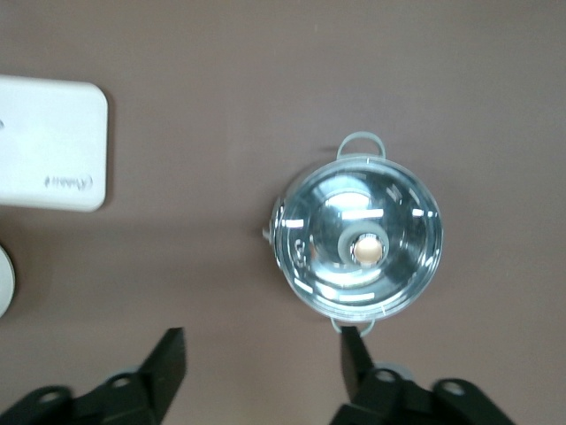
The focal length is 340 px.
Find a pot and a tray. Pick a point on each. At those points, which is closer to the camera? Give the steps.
Pot: at (358, 238), depth: about 43.9 cm
Tray: at (49, 142), depth: about 60.3 cm
Comparison: 43.9 < 60.3
Answer: pot
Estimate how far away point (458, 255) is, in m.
0.629
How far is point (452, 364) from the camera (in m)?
0.656
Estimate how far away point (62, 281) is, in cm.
64.1
